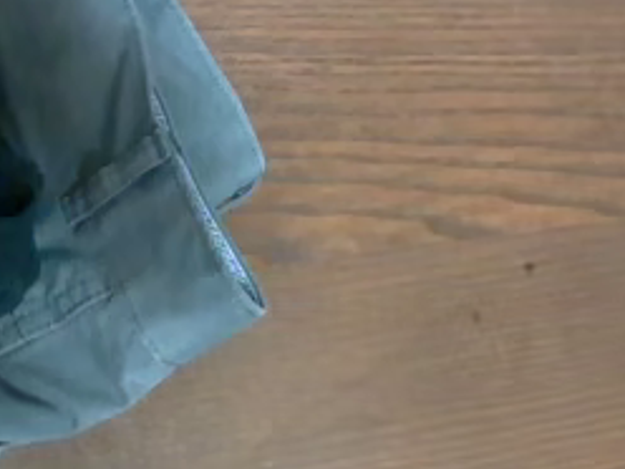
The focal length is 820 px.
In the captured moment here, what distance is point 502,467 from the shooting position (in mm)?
360

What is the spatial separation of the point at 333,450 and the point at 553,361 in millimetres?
115

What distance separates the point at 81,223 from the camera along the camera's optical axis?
27.7cm

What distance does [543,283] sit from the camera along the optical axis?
1.284 ft

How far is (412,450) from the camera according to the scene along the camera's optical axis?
350 millimetres

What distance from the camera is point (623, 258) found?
408 millimetres

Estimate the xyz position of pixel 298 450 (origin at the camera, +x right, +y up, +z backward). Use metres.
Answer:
(-0.006, -0.089, -0.336)

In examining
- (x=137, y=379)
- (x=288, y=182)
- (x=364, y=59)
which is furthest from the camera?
(x=364, y=59)

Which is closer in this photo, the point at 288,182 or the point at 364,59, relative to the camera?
the point at 288,182

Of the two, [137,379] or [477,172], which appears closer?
[137,379]

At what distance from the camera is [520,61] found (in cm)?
42.2

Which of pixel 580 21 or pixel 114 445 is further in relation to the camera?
pixel 580 21

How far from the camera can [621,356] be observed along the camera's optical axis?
0.393 metres

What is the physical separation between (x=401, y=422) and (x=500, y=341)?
0.062 m

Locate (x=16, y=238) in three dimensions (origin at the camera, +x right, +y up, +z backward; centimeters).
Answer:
(-9.0, -0.1, -24.6)

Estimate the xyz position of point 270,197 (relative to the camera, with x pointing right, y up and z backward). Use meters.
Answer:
(-0.019, 0.016, -0.363)

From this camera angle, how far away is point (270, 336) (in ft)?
1.133

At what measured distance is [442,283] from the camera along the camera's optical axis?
0.376 m

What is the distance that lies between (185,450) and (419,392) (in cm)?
10.5

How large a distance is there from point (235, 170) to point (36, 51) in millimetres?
88

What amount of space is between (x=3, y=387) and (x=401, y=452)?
0.170 metres

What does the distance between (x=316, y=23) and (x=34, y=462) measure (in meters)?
0.233

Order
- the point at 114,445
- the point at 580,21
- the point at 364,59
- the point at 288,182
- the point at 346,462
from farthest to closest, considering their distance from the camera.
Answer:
the point at 580,21
the point at 364,59
the point at 288,182
the point at 346,462
the point at 114,445
